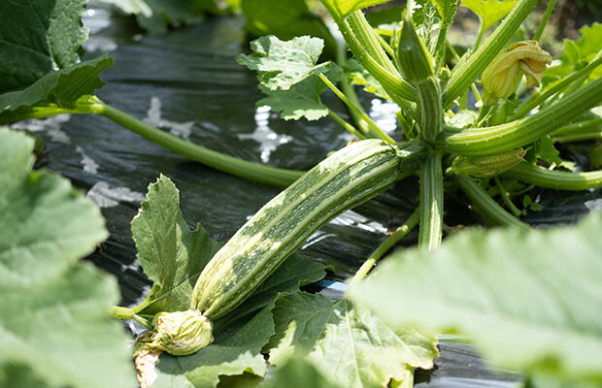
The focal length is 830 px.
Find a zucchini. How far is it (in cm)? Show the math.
Location: (292, 226)
Edges: (152, 340), (418, 141)
Span in pixels = √((418 − 152)² + (340 − 141)²) = 332 px
True span ≈ 27.7 cm
Depth = focal length × true span ÷ span in pixels = 830 × 27.7 ÷ 332 = 69.2 cm
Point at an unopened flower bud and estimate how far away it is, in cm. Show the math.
Location: (487, 163)
Edges: (451, 169), (522, 158)
Span in pixels = √((522 − 451)² + (169 − 158)²) = 72 px
True span ≈ 6.2 cm
Depth = focal length × true span ÷ span in pixels = 830 × 6.2 ÷ 72 = 71.5 cm
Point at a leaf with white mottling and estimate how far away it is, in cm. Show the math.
Location: (284, 60)
Edges: (238, 62), (328, 62)
Span in pixels = 328 − 238 = 90 px
True span ≈ 7.8 cm
Depth = focal length × true span ÷ span in pixels = 830 × 7.8 ÷ 90 = 71.9 cm
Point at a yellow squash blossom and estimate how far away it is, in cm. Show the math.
Location: (514, 70)
Edges: (483, 93), (542, 49)
Span in pixels = √((542 − 483)² + (93 − 49)²) = 74 px
True span ≈ 6.3 cm
Depth = focal length × true span ÷ span in pixels = 830 × 6.3 ÷ 74 = 70.7 cm
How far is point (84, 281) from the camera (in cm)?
48.2
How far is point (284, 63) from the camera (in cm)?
70.6
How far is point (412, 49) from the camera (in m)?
0.623
